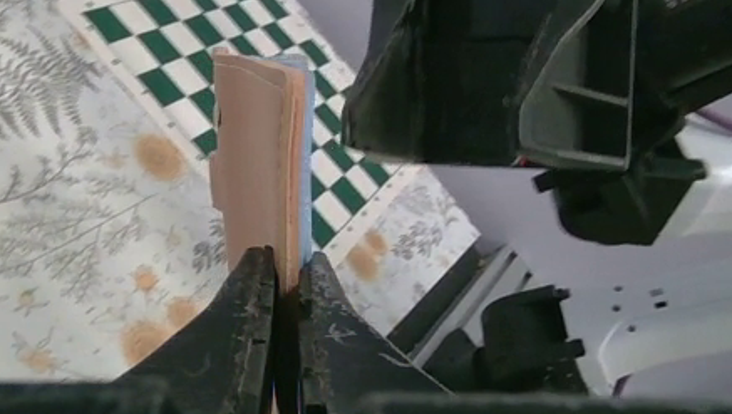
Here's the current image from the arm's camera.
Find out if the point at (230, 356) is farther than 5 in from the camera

no

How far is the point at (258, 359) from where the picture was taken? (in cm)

8.9

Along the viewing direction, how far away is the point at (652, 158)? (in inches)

15.3

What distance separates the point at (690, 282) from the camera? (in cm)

53.6

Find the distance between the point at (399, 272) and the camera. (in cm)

72.4

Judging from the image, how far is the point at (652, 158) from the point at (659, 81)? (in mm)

54

